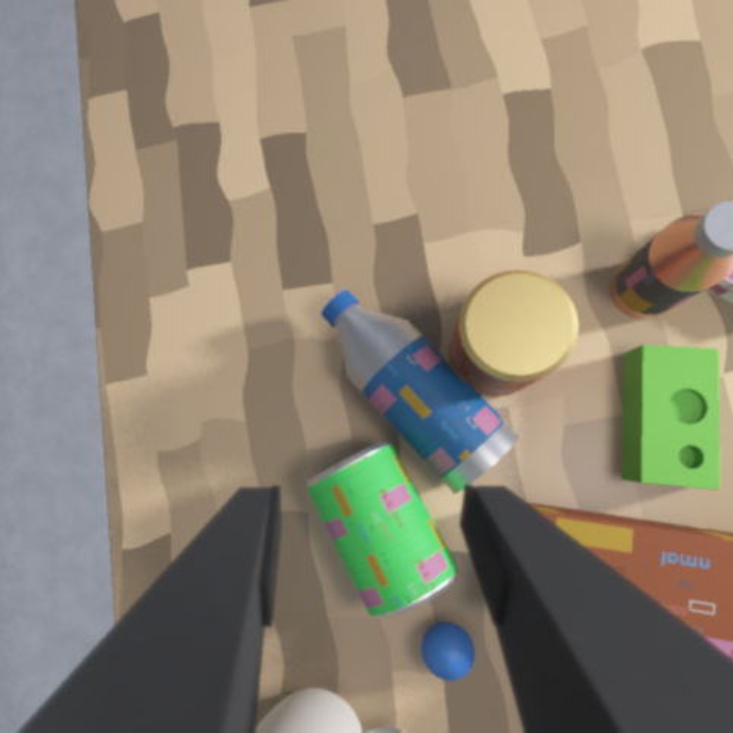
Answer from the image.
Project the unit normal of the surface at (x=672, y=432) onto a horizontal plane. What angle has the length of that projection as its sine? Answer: 0°
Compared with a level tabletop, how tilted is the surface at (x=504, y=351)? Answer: 0°
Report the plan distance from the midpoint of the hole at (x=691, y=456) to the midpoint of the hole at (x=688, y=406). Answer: 1.4in
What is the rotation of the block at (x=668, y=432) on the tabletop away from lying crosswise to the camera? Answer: 86°
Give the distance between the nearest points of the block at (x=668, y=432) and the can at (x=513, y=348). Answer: 2.5in
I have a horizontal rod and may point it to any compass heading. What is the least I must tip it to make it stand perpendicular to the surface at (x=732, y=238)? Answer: 90°
